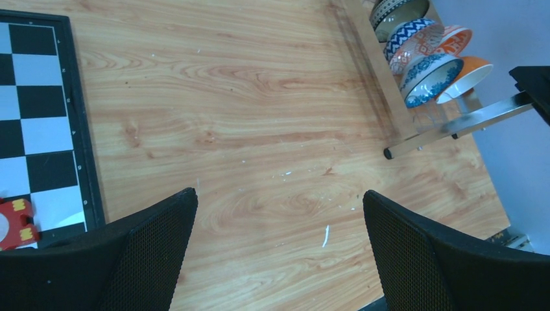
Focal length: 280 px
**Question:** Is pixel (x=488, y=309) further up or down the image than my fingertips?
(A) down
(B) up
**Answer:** (A)

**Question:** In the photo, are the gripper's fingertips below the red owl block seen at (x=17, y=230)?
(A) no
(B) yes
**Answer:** (A)

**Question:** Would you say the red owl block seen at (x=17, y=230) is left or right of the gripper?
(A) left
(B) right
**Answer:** (A)

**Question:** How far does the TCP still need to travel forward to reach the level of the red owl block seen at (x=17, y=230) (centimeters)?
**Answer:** 1.2 centimeters

